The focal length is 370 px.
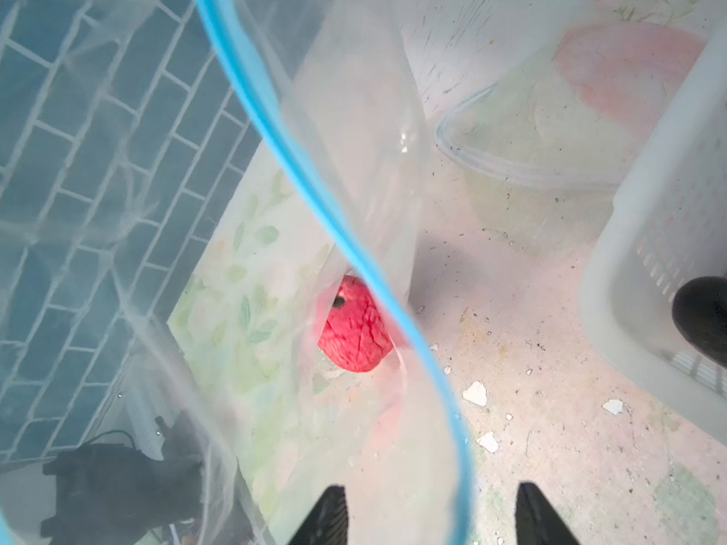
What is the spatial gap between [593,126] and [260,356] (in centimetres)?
41.8

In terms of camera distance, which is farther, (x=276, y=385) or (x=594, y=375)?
(x=276, y=385)

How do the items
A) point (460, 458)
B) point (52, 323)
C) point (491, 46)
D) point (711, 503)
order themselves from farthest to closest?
point (52, 323)
point (491, 46)
point (460, 458)
point (711, 503)

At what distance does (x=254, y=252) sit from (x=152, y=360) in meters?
0.26

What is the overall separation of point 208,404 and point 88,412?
321 mm

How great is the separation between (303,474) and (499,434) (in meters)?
0.21

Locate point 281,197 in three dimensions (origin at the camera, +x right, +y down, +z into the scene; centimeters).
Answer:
(-10.6, -9.3, 53.1)

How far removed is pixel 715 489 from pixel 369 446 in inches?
9.90

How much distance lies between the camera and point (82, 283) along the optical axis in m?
0.61

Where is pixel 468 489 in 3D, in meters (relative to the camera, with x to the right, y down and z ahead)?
(0.080, 0.154, 0.264)

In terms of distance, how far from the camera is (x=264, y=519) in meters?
0.40

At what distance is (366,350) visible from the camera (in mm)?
295

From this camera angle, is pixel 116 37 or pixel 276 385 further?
pixel 116 37

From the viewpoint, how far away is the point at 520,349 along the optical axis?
271mm

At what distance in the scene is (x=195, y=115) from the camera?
59.1cm

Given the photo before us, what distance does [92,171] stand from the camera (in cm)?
55.6

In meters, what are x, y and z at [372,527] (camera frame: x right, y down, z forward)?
(0.009, 0.205, 0.310)

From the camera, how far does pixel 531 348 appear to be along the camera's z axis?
0.870 ft

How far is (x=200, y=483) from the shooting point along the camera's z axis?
466 mm

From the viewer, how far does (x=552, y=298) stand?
0.867ft

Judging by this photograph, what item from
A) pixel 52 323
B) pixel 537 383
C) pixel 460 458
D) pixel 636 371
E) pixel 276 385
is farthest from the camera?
pixel 52 323

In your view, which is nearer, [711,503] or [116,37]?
[711,503]

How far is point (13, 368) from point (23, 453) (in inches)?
6.15
